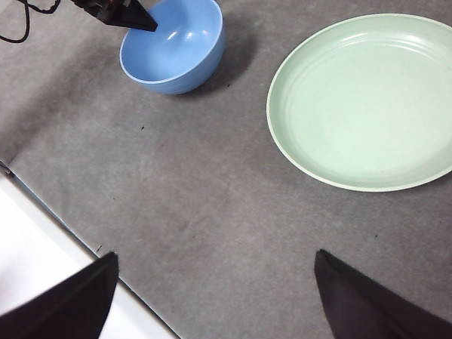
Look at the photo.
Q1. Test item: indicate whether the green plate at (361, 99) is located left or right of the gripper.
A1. right

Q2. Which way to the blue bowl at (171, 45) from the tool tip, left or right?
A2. left

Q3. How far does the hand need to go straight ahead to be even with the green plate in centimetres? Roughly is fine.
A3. 26

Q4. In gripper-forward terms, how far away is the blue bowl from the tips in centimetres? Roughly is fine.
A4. 40

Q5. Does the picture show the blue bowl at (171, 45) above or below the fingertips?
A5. above

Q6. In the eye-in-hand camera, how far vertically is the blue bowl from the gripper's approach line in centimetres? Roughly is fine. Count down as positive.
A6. -7

